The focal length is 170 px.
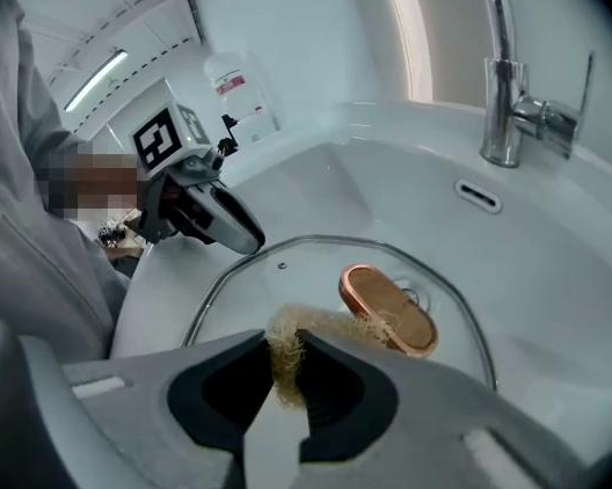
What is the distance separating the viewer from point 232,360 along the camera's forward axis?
6.2 cm

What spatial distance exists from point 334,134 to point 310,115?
0.984 feet

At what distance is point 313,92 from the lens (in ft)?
1.546

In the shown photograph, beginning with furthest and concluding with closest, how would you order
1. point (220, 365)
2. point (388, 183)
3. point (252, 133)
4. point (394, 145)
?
1. point (252, 133)
2. point (388, 183)
3. point (394, 145)
4. point (220, 365)

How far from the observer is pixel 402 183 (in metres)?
0.232

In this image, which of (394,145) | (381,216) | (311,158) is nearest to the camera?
(394,145)

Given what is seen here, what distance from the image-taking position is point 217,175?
0.210 meters

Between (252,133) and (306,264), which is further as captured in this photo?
(252,133)

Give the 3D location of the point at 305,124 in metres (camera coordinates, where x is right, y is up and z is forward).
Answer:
(0.004, 0.369, 0.480)

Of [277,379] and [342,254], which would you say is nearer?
[277,379]

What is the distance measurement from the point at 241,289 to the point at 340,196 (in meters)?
0.278

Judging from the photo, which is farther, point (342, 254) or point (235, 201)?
point (342, 254)

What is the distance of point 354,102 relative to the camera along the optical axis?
1.129 feet

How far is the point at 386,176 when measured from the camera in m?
0.256

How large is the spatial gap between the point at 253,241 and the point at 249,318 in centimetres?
14.2

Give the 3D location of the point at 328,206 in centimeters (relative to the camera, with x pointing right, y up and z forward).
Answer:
(4.9, 8.1, 37.3)

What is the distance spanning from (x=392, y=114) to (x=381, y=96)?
5.7 cm

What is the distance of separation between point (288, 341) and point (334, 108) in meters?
0.547

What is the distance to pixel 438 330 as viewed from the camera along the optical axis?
6.91 inches

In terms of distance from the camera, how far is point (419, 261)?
0.241 metres

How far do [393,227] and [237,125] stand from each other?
126.0cm

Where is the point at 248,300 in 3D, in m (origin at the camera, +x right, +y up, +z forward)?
(-0.096, -0.096, 0.279)

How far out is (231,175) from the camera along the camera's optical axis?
1.230 ft
